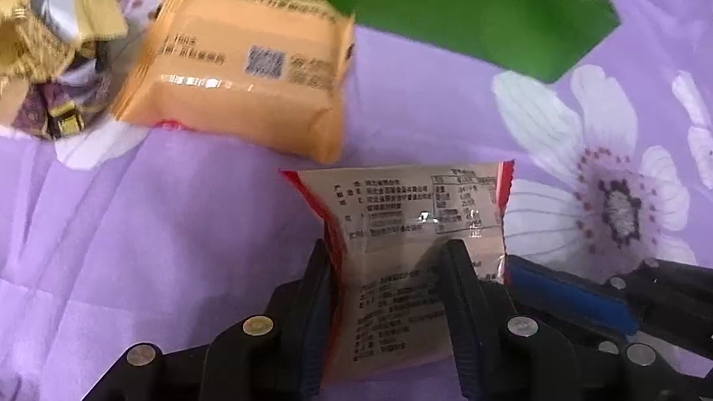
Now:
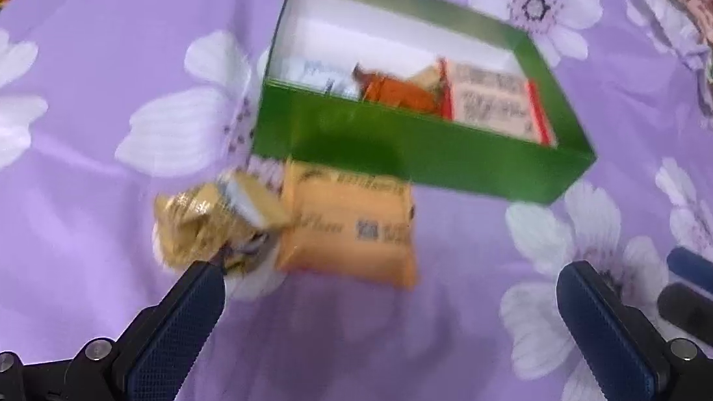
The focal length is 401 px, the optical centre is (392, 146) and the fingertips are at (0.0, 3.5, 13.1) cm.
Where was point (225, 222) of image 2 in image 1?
[39, 38]
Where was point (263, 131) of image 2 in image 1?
out of view
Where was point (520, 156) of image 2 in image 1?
[517, 2]
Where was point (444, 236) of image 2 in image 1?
[400, 97]
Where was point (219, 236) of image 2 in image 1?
[38, 65]
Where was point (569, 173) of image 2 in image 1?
[580, 39]
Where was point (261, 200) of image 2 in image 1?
[95, 4]
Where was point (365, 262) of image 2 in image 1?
[258, 114]
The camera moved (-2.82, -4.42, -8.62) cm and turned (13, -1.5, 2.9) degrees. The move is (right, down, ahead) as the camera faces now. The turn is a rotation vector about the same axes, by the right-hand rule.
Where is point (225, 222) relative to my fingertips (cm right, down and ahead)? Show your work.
In image 1: (39, 38)
Lens distortion: too large to triangulate
Depth: about 17.2 cm
Right of the camera: about -7.7 cm
Down from the camera: about 3.5 cm
Offset = (right, down, depth) - fingertips = (-7.7, 3.5, 17.2) - (0.0, 3.5, 13.1) = (-7.7, 0.0, 4.1) cm
Between the fingers? no
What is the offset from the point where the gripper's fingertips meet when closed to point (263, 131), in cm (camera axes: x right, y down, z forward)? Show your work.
In image 1: out of view, so can't triangulate
Depth: about 24.8 cm
Right of the camera: about -8.3 cm
Down from the camera: about -1.0 cm
Offset = (right, down, depth) - fingertips = (-8.3, -1.0, 24.8) - (0.0, 3.5, 13.1) = (-8.3, -4.5, 11.7) cm
Between the fingers? no
